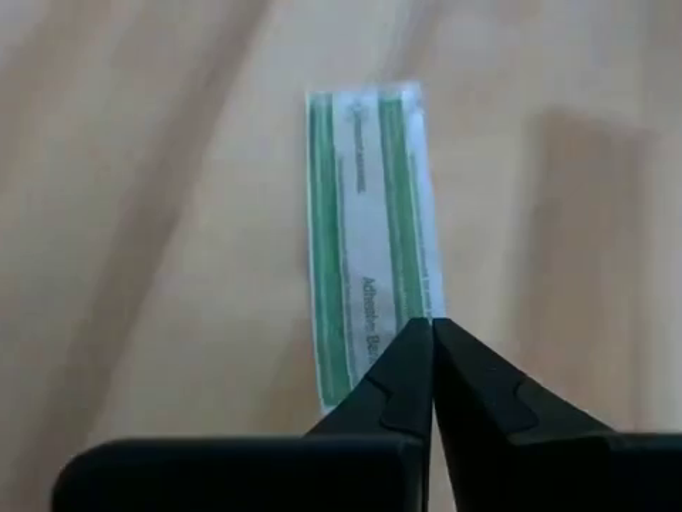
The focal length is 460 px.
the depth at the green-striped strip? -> 12.6 cm
